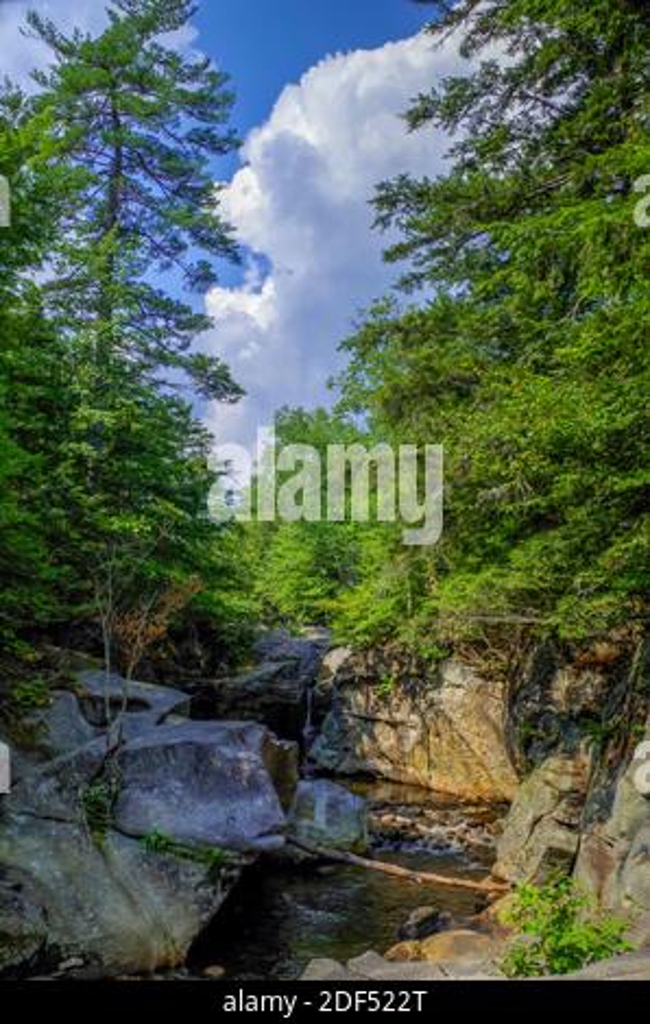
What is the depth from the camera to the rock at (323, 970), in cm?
517.6
